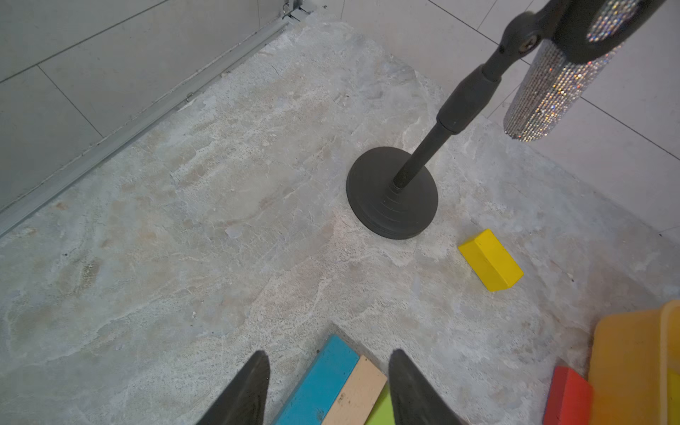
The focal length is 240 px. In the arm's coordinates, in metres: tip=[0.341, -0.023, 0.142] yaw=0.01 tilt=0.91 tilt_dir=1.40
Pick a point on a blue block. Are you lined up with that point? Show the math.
Blue block: at (319, 383)
Going straight down, the gripper lands at: (298, 345)
Gap right in the image ≈ 0.017 m
Gap up in the image ≈ -0.025 m
Image right, in the arm's axes = (cos(yaw), sin(yaw)) = (cos(0.01), sin(0.01)) = (1.000, 0.010)
Image up, in the arm's axes = (-sin(yaw), cos(yaw)) = (-0.010, 1.000)
Move = gap right × image right + gap up × image up = 0.017 × (1.000, 0.010) + (-0.025) × (-0.010, 1.000) = (0.017, -0.025) m
Goal = tip + move = (0.341, -0.023) + (0.017, -0.025) = (0.358, -0.048) m
Distance to move = √(0.017² + (-0.025)²) = 0.030 m
Lined up (within 0.02 m)? 0.030 ≥ 0.02, so no
